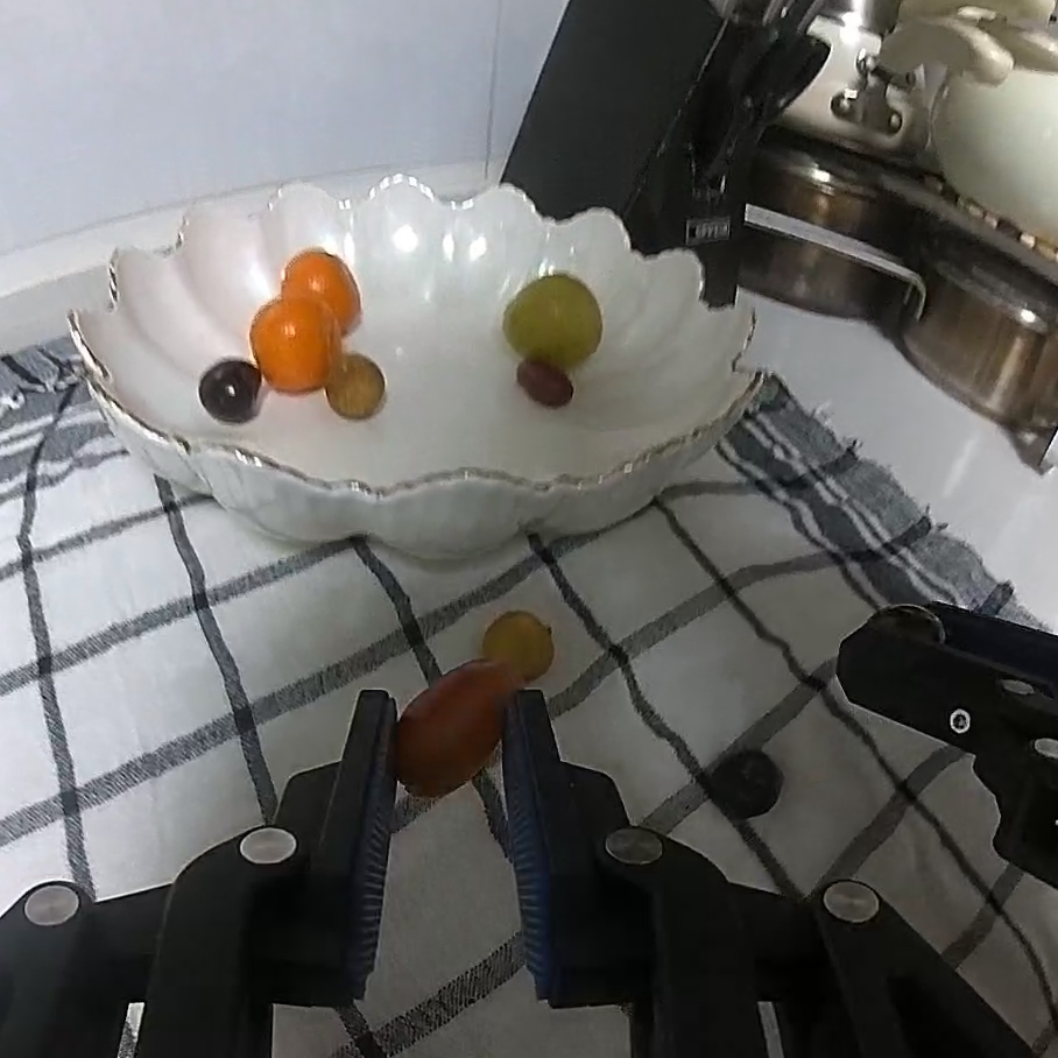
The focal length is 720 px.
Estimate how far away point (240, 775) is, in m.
0.19
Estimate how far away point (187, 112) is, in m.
0.34
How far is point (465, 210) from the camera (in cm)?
38.7
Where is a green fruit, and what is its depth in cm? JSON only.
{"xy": [550, 323], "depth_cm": 32.4}
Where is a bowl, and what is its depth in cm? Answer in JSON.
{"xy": [492, 486], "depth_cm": 18.6}
